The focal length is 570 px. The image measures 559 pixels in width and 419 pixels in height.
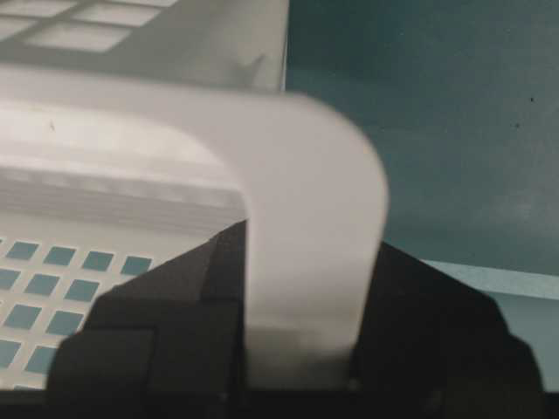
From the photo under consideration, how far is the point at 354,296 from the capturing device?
86 millimetres

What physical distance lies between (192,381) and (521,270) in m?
0.177

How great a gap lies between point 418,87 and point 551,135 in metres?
0.048

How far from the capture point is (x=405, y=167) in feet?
0.662

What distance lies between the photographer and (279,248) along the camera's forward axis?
0.083 metres

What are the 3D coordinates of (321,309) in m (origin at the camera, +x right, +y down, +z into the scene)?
(0.007, 0.014, 0.087)

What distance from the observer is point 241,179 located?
0.257ft

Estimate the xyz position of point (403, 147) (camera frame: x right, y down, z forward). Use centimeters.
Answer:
(4.4, -2.5, 19.8)

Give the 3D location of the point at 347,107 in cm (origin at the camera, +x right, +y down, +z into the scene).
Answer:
(2.4, -3.7, 19.2)

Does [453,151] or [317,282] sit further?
[453,151]

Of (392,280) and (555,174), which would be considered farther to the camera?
(555,174)

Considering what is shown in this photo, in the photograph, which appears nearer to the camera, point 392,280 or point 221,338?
point 221,338

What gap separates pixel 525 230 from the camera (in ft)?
0.690

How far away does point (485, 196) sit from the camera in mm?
205

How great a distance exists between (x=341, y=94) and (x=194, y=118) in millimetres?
123

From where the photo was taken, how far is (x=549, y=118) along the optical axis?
0.185 meters

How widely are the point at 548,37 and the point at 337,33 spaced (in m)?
0.064

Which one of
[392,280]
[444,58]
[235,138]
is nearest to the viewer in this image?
[235,138]

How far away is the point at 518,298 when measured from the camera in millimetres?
230

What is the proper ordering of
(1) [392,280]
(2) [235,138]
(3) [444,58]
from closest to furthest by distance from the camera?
(2) [235,138]
(1) [392,280]
(3) [444,58]

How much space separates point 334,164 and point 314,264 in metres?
0.016

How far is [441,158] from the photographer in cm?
19.8

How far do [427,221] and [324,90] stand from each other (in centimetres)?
6.5
